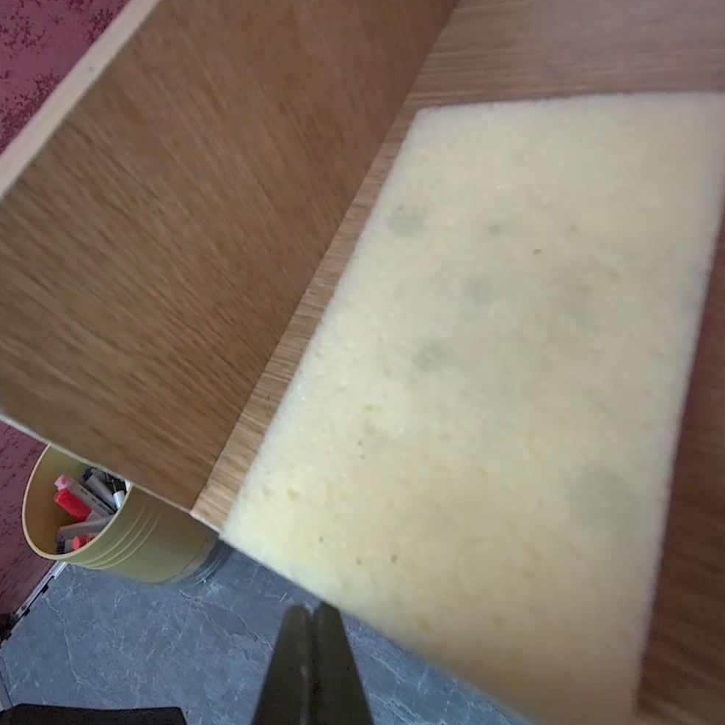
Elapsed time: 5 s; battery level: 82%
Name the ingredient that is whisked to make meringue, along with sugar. Egg whites.
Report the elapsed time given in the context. The elapsed time is 5 seconds.
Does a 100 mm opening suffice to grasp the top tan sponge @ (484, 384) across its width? Yes.
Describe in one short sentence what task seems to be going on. A gripper seems to be handling or placing a pale yellow foam slab at a wooden shelf or box.
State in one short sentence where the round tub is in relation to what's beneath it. The yellowish tub is on the grey-blue floor.
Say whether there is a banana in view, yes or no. No, there isn't.
